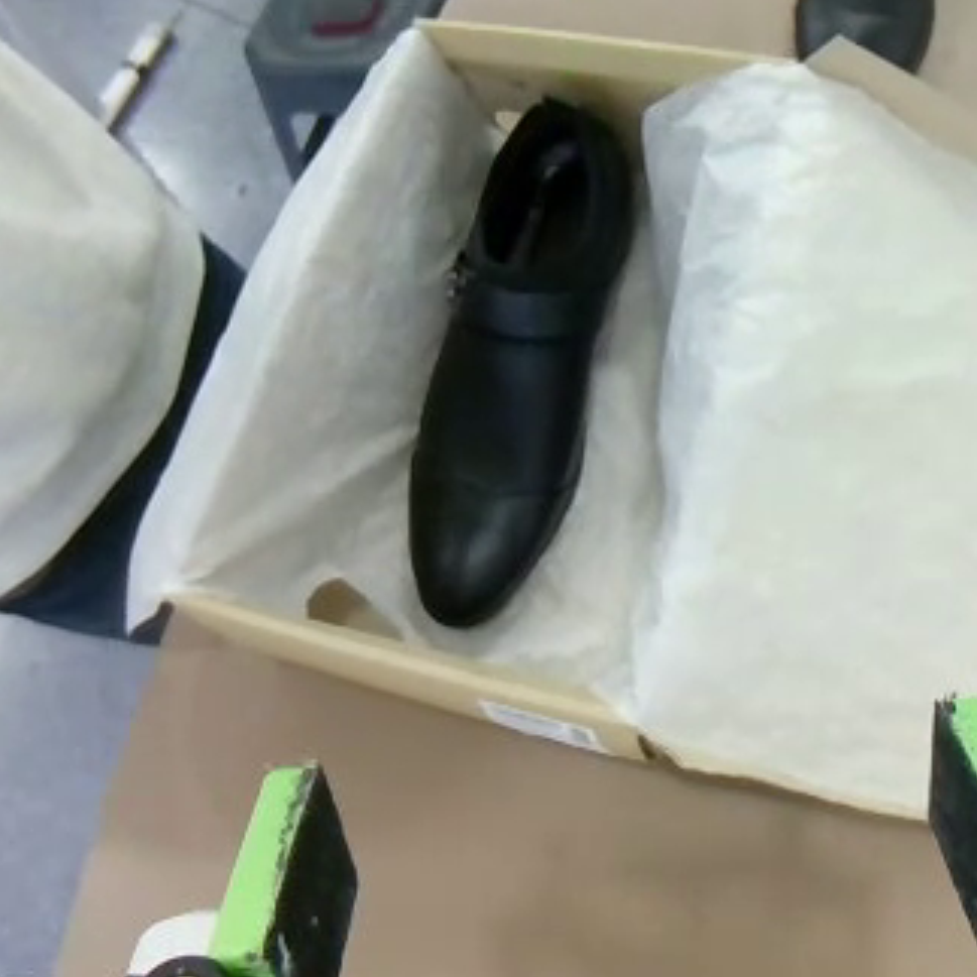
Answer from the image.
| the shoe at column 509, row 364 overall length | 27.5 cm |
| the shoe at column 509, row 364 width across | 7.3 cm |
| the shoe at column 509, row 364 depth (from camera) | 52.3 cm |
